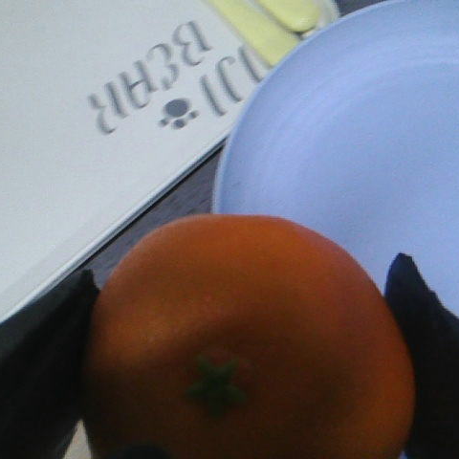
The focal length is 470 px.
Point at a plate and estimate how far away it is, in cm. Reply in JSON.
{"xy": [404, 133], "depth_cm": 24.8}
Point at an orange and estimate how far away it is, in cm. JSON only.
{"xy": [245, 341], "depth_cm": 8.2}
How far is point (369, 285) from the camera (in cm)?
9.9
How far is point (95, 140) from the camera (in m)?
0.260
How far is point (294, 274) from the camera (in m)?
0.088
